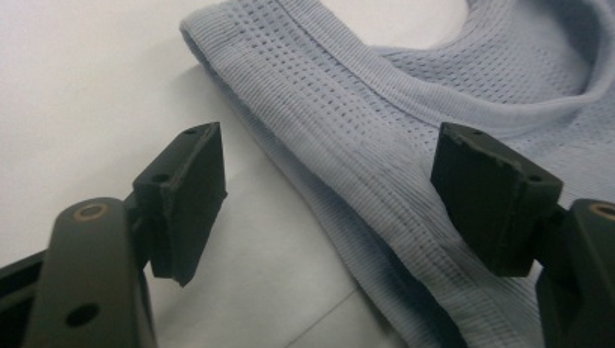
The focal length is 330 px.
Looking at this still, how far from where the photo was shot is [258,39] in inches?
4.78

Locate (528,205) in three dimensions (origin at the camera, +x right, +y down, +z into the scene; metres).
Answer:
(0.052, 0.007, 0.076)

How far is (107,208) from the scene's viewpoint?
7.2cm

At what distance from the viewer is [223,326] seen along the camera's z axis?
0.346 ft

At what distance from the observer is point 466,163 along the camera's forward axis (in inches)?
3.68

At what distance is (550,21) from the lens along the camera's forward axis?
0.175m

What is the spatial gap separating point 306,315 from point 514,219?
0.070 m

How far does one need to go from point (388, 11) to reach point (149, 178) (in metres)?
0.142

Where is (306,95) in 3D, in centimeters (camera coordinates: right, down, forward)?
(0.0, -2.7, 11.3)

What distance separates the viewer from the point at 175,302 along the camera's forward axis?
106 millimetres

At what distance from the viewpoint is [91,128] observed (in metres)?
0.121

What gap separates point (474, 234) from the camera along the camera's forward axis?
0.296 ft

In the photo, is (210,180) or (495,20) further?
(495,20)

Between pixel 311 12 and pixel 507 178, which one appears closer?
pixel 507 178

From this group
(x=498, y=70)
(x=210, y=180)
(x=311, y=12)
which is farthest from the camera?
(x=498, y=70)

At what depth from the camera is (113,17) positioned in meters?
0.138

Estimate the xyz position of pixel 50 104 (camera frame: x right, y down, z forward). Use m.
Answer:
(-0.096, -0.026, 0.121)

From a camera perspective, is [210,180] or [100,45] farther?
[100,45]

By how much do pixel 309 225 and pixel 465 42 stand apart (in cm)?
11.6

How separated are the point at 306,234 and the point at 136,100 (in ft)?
0.276

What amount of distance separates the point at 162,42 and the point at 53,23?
4.3 centimetres

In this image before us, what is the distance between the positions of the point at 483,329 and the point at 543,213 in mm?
36

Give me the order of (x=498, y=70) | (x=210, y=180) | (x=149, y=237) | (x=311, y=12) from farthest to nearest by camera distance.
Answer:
1. (x=498, y=70)
2. (x=311, y=12)
3. (x=210, y=180)
4. (x=149, y=237)
